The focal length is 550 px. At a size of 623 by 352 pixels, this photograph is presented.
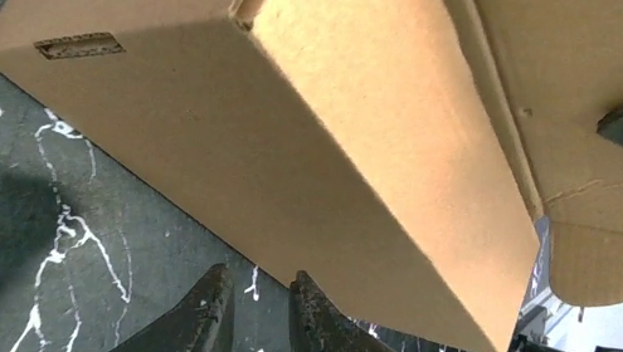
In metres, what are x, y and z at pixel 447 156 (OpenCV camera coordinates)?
(0.034, -0.005, 0.140)

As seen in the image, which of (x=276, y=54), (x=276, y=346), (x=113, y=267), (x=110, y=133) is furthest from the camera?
(x=276, y=346)

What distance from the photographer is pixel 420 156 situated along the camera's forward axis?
5.09 inches

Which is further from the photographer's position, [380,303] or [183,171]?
[380,303]

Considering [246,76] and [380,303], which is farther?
[380,303]

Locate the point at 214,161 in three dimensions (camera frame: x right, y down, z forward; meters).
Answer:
(-0.024, -0.004, 0.134)

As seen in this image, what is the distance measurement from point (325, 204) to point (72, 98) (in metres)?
0.069

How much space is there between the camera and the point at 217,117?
11.0cm

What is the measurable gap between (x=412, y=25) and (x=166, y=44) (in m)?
0.052

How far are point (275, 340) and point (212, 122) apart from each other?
15.7 cm

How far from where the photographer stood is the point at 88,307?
167 mm

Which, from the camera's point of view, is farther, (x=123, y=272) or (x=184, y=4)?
(x=123, y=272)

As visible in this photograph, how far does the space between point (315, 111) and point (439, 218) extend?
60 mm

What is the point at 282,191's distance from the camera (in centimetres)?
13.4

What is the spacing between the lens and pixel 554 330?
0.663 metres

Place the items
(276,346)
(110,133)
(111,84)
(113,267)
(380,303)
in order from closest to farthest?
(111,84), (110,133), (113,267), (380,303), (276,346)

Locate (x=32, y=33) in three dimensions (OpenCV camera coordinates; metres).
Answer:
(-0.062, -0.032, 0.117)

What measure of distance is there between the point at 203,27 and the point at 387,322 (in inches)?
6.11

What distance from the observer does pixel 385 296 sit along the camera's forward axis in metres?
0.181

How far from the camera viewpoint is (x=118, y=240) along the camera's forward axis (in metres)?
0.173

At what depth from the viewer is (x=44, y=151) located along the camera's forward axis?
0.150m

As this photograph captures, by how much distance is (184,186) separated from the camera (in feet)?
0.530

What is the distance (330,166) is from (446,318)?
0.094 meters
